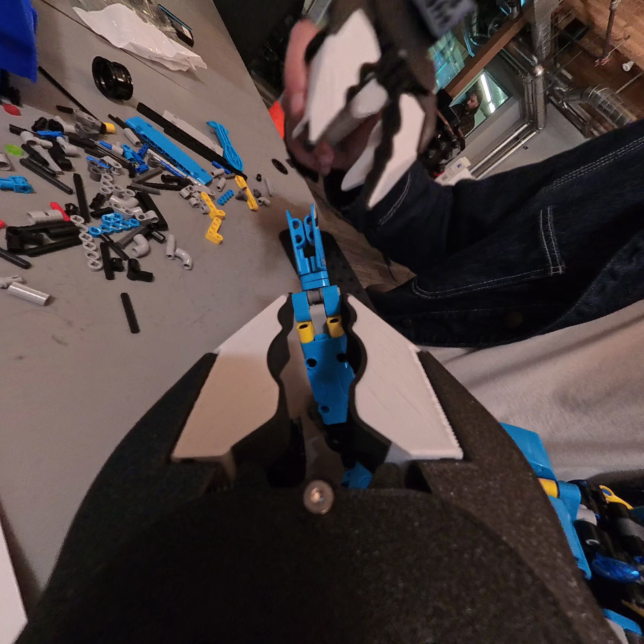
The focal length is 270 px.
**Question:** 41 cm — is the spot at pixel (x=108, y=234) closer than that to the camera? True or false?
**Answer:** true

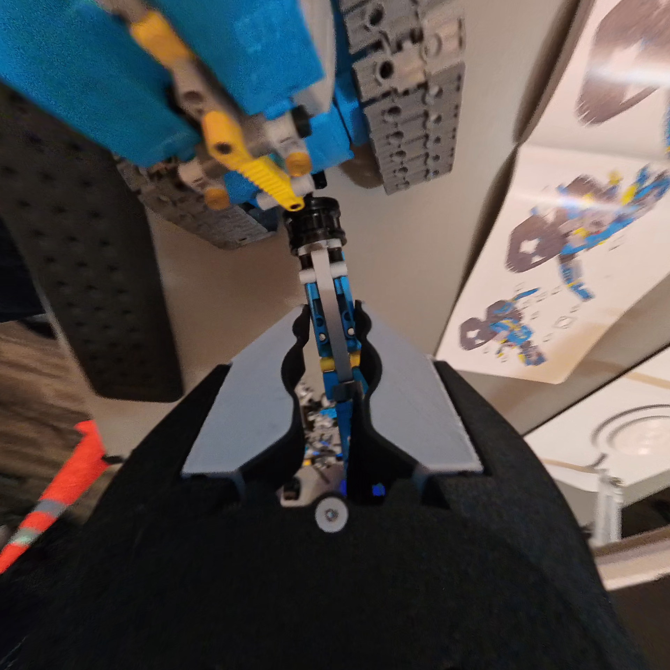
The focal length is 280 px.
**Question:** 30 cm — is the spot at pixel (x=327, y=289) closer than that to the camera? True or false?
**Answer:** true

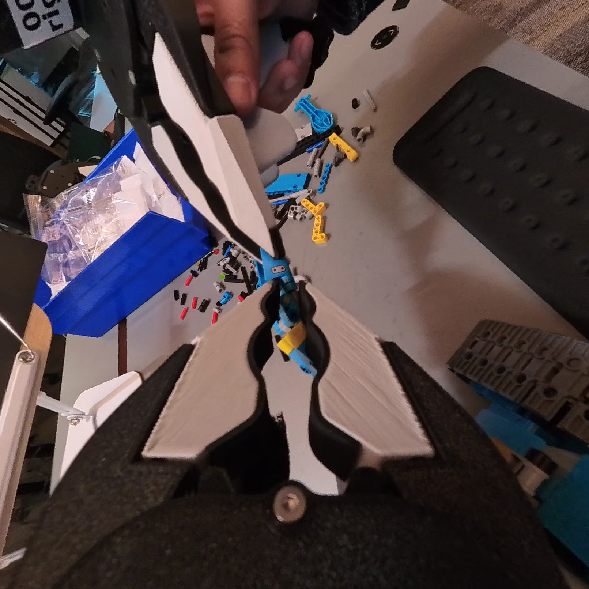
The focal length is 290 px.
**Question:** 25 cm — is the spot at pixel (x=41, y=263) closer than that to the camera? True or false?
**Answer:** false

